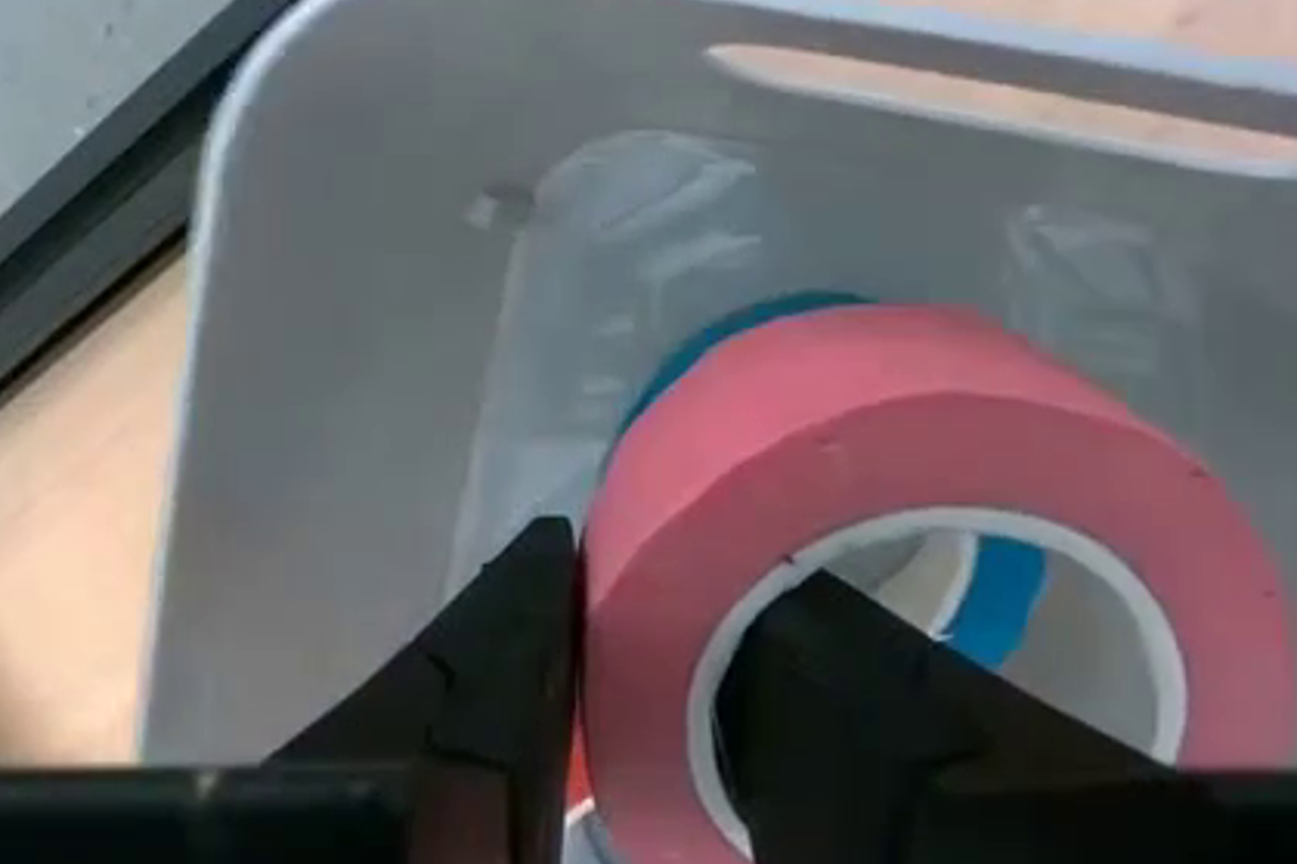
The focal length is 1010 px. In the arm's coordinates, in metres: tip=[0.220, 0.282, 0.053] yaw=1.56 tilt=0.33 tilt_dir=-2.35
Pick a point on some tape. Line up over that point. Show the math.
Tape: pixel (880, 422)
Going straight down, the gripper lands at: (633, 551)
Gap right in the image ≈ 0.024 m
Gap up in the image ≈ 0.019 m
Image right, in the arm's axes = (cos(yaw), sin(yaw)) = (cos(1.56), sin(1.56)) = (0.011, 1.000)
Image up, in the arm's axes = (-sin(yaw), cos(yaw)) = (-1.000, 0.011)
Move = gap right × image right + gap up × image up = 0.024 × (0.011, 1.000) + 0.019 × (-1.000, 0.011) = (-0.019, 0.024) m
Goal = tip + move = (0.220, 0.282) + (-0.019, 0.024) = (0.201, 0.306) m
Distance to move = √((-0.019)² + 0.024²) = 0.031 m
Lined up before the move (within 0.02 m)? 0.031 ≥ 0.02, so no
